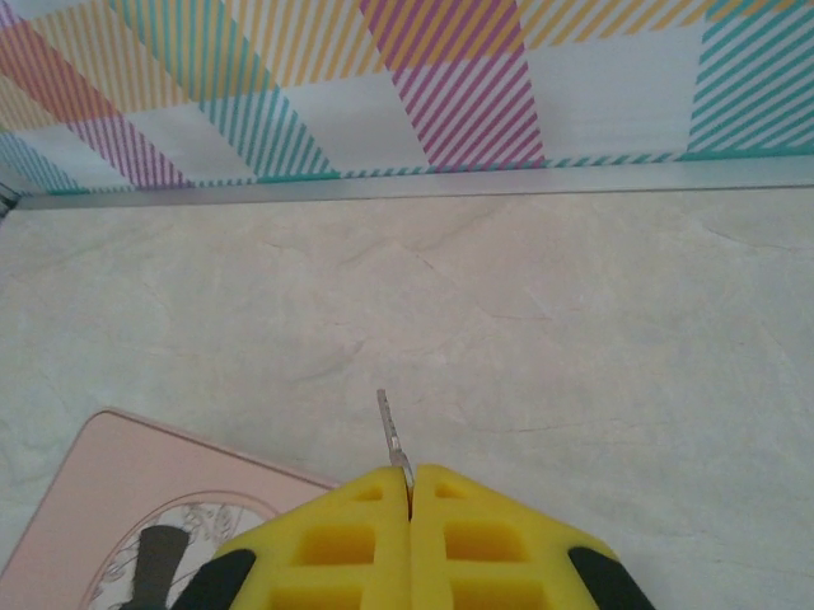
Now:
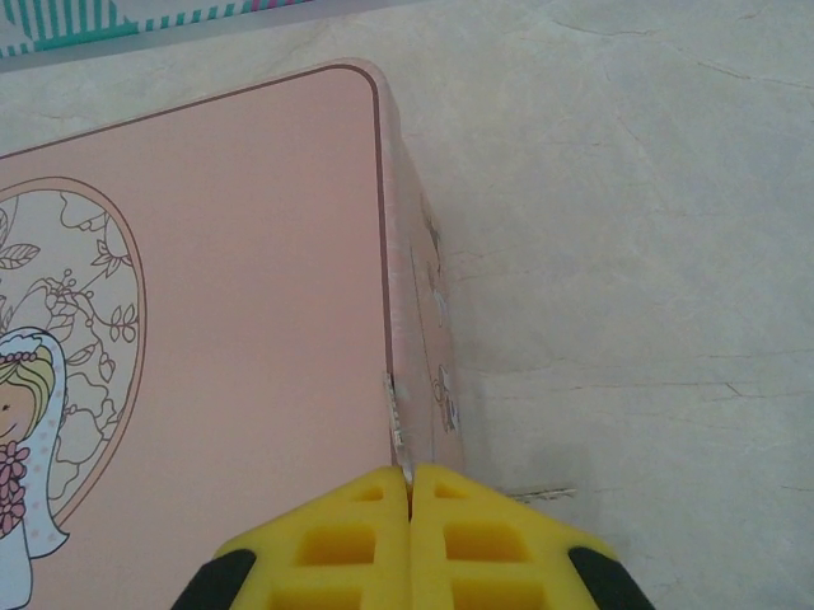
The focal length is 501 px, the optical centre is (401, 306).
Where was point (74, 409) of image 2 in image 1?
hidden
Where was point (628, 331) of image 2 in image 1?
[768, 518]
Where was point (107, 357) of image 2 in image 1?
hidden
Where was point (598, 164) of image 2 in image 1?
[742, 361]
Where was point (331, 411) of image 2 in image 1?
hidden
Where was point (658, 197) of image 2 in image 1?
[798, 400]
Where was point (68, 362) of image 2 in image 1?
hidden
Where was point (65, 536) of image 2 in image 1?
out of view
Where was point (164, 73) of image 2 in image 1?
[365, 221]
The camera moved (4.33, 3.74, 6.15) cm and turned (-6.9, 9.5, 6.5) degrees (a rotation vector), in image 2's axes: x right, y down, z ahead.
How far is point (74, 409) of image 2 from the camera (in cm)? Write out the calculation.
In image 1: hidden, so can't triangulate
Depth ≈ 12.1 cm
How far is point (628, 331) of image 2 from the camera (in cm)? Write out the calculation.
In image 1: (768, 518)
Lens distortion: small
Corrected for the turn = (768, 518) rotated by (6.9, -9.5, -6.5) degrees = (658, 401)
Shift in y = 401 − 331 = 70 px
Pixels from centre = 401 − 306 = 95 px
Depth = (focal length × move down − pixels from centre × move ahead) / shift = (501 × 3.74 − 95 × 6.15) / 70 = (1873.74 − 584.25) / 70 = 1289.49 / 70 = 18.4 cm
